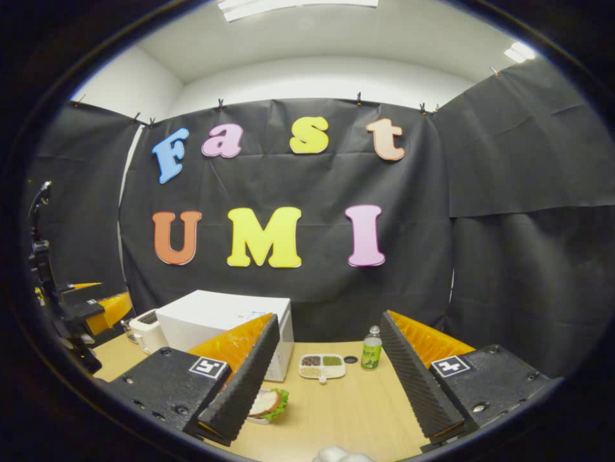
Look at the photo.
<question>What's the range from the camera to the spot at (360,198)? Answer in inches.</question>
<answer>About 36.4 inches.</answer>
<question>What's the range from the camera to the spot at (270,246)? Answer in inches.</question>
<answer>About 37.2 inches.</answer>
<question>What's the range from the camera to the spot at (303,307)? Answer in inches.</question>
<answer>About 35.8 inches.</answer>
<question>What's the range from the camera to the spot at (191,283)? Answer in inches.</question>
<answer>About 37.0 inches.</answer>
<question>What's the range from the camera to the spot at (362,266)? Answer in inches.</question>
<answer>About 35.3 inches.</answer>
<question>What's the range from the camera to the spot at (219,367)? Answer in inches.</question>
<answer>About 2.6 inches.</answer>
